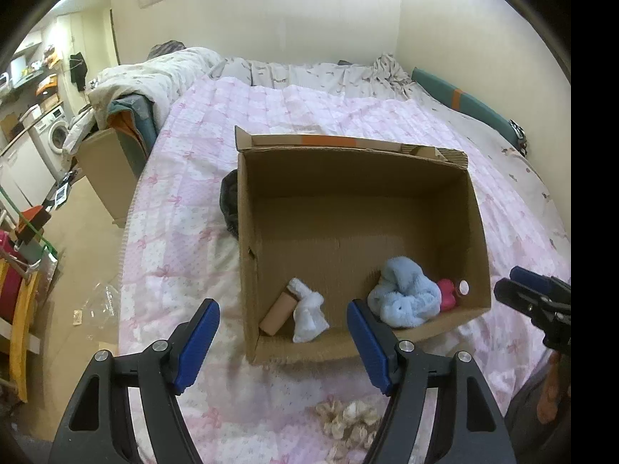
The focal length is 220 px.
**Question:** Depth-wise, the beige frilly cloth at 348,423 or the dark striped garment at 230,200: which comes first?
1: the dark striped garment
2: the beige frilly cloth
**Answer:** 2

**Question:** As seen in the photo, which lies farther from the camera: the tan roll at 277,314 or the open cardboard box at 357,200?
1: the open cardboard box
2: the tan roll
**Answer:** 1

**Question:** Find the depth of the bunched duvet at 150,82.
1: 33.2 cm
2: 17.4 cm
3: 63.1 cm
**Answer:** 1

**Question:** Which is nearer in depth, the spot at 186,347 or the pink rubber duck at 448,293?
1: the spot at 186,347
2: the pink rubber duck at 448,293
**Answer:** 1

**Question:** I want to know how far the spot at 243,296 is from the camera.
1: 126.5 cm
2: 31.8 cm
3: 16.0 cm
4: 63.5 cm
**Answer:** 3

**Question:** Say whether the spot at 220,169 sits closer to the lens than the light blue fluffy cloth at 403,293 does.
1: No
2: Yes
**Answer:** 1

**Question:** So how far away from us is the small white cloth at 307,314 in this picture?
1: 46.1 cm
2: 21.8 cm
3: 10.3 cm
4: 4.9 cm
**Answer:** 2

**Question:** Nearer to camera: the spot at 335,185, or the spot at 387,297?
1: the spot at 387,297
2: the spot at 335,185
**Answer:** 1

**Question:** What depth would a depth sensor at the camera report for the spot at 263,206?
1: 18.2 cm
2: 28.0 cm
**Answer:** 2

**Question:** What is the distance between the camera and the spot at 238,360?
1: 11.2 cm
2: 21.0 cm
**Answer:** 2

